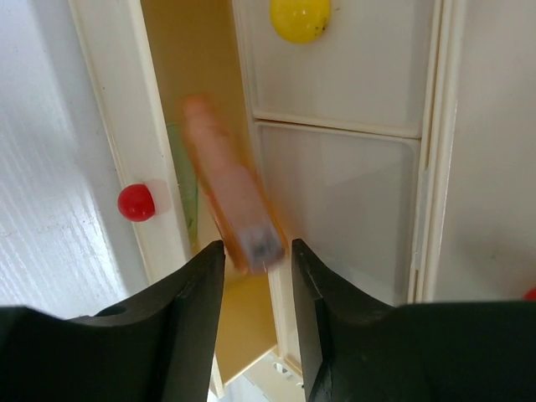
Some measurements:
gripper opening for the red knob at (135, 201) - 1.8 centimeters
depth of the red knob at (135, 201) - 16.2 centimeters
